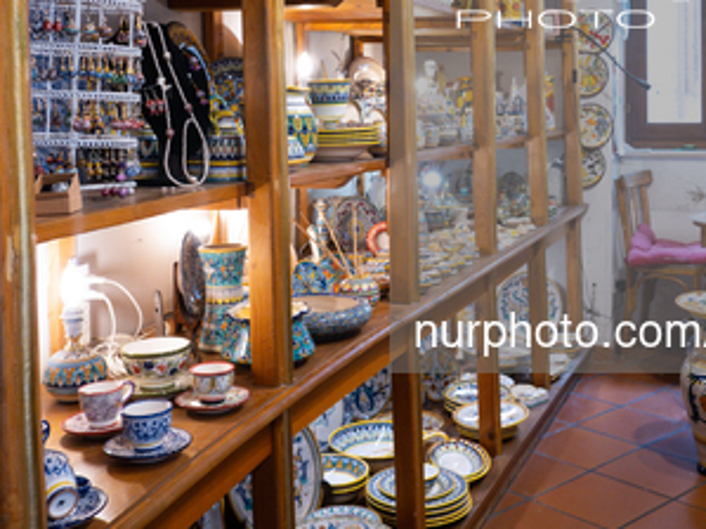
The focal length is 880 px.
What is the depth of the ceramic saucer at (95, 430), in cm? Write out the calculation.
Edges: (63, 422), (121, 430)
True size ≈ 8.7 cm
Size in the image = √((121 − 63)² + (430 − 422)²) = 59 px
Depth = focal length × true size ÷ size in the image = 880 × 8.7 ÷ 59 = 129.8 cm
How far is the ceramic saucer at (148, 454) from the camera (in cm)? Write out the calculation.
Edges: (103, 450), (192, 439)
True size ≈ 12.6 cm
Size in the image = √((192 − 103)² + (450 − 439)²) = 90 px
Depth = focal length × true size ÷ size in the image = 880 × 12.6 ÷ 90 = 123.2 cm
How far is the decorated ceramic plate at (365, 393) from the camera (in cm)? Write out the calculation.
Edges: (343, 419), (391, 383)
True size ≈ 20.2 cm
Size in the image = √((391 − 343)² + (419 − 383)²) = 60 px
Depth = focal length × true size ÷ size in the image = 880 × 20.2 ÷ 60 = 296.3 cm
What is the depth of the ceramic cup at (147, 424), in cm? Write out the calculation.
Edges: (122, 423), (171, 423)
True size ≈ 6.9 cm
Size in the image = 171 − 122 = 49 px
Depth = focal length × true size ÷ size in the image = 880 × 6.9 ÷ 49 = 123.9 cm
